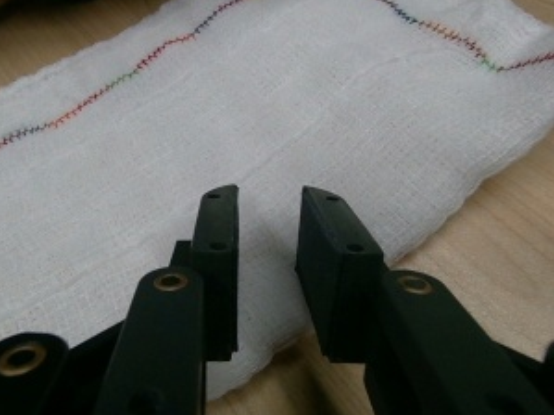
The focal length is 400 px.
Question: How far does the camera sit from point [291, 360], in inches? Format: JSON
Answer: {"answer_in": 4.1}

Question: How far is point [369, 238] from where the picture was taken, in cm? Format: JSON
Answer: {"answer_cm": 7.7}

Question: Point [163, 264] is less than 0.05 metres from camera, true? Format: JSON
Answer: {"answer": false}

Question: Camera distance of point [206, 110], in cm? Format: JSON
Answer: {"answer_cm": 14.0}

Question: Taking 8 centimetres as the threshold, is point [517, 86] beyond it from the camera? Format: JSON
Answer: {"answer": true}

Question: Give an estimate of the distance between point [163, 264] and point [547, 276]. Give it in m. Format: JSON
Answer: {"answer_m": 0.096}

